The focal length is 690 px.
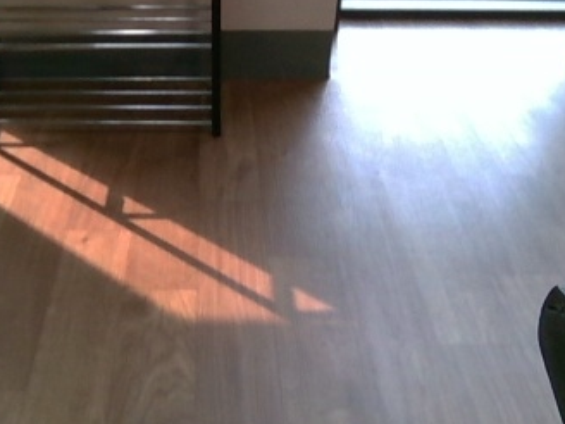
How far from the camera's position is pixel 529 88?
1.514m

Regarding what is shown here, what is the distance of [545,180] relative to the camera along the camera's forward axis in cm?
124.3

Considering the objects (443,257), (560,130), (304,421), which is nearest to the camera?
(304,421)

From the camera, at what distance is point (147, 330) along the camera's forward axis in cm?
90.5

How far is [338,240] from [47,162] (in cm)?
52.8

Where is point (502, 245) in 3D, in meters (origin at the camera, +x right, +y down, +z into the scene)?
(0.330, 0.048, 1.095)

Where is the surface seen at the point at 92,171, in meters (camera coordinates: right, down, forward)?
(-0.331, -0.070, 1.167)

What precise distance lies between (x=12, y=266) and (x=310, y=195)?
1.601 feet

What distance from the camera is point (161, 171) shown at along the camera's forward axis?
118.1cm

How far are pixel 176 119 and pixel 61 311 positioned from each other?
1.703 feet

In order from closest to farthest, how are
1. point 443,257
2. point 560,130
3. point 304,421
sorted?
point 304,421 < point 443,257 < point 560,130

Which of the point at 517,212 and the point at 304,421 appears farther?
the point at 517,212

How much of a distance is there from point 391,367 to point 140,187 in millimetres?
507

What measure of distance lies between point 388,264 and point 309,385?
25.4 centimetres

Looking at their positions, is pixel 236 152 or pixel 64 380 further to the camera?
pixel 236 152

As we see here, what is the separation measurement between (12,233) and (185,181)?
0.297 m

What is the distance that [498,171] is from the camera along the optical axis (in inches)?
49.33

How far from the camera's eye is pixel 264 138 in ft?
4.239

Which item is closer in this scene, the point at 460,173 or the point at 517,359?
the point at 517,359

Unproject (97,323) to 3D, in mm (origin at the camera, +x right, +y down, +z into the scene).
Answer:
(-246, 147, 905)

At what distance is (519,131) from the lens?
1.366 meters

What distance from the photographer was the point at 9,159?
117.8 centimetres

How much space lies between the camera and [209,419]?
81.3cm
